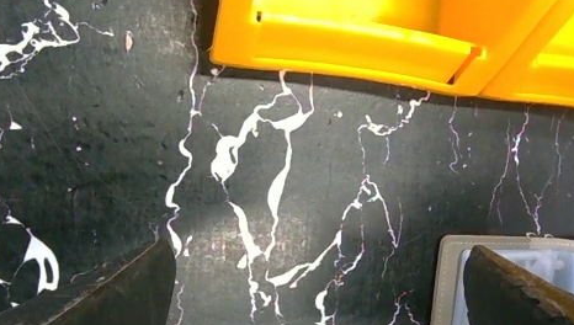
the spot at (x=201, y=174) depth from viewpoint:
0.241 metres
more distant: the spot at (x=157, y=118) or the spot at (x=484, y=260):
The spot at (x=157, y=118)
line length the spot at (x=549, y=65) to the spot at (x=267, y=266):
0.157 metres
point-to-point distance the spot at (x=484, y=260)–the spot at (x=201, y=174):
0.145 metres
